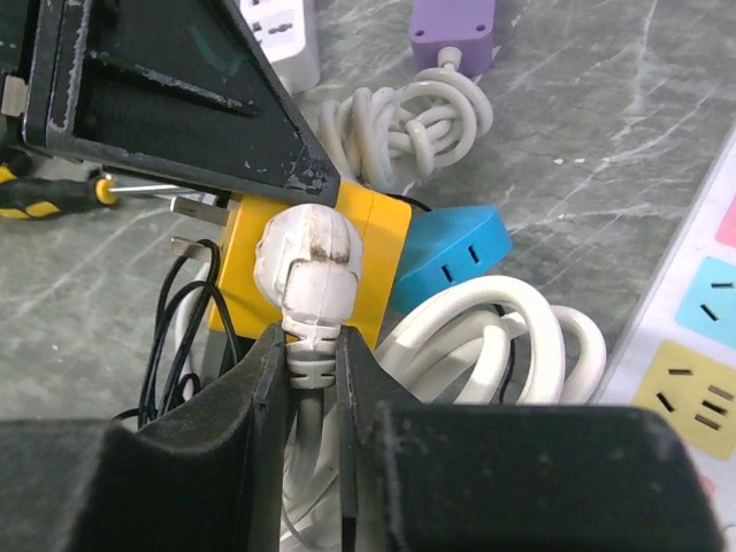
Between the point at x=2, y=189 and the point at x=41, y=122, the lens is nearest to the point at x=41, y=122.
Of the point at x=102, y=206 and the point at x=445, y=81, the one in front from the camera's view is the point at x=445, y=81.
